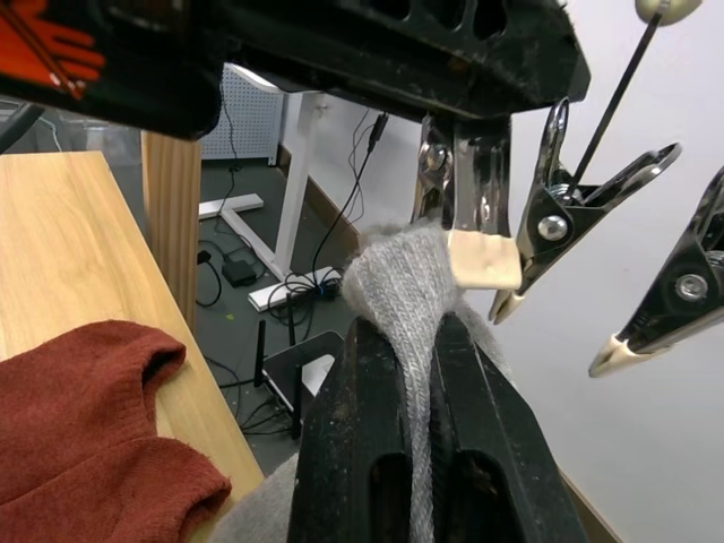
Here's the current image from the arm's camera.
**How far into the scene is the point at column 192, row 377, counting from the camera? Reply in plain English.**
Its depth is about 11.0 inches.

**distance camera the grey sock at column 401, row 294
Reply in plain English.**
Estimated at 2.9 inches.

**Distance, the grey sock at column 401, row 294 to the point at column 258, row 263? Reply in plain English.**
Estimated: 49.9 inches.

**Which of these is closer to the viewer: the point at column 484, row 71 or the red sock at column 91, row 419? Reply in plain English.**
The point at column 484, row 71 sits closer.

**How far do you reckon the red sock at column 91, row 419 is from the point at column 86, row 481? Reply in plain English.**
The distance is about 1.4 inches.

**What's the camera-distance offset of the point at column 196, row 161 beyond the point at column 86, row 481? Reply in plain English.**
Around 9.1 inches, I think.

